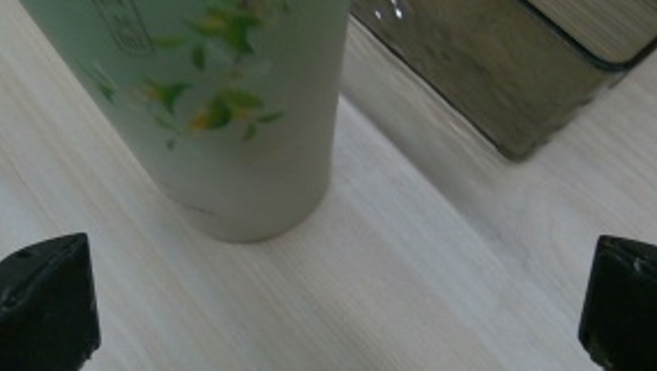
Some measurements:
The range from the camera to point (298, 178) is 0.18 meters.
From the look of it, point (416, 5) is 0.22 meters from the camera.
Comparing point (559, 197) and point (213, 180), the smaller distance from the camera belongs to point (213, 180).
